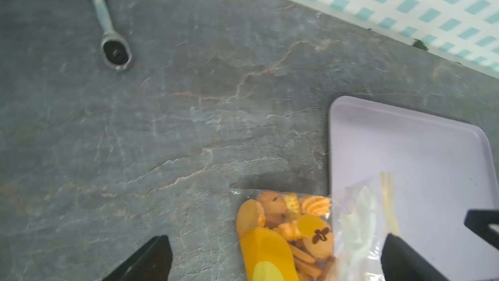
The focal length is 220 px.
A hand reaching in from which edge of the photo is more likely to knock the lilac tray @ (434, 152), right or left?
=> Right
Turn this picture through a half turn: is the lilac tray @ (434, 152) then on the right or left of it?
=> Left
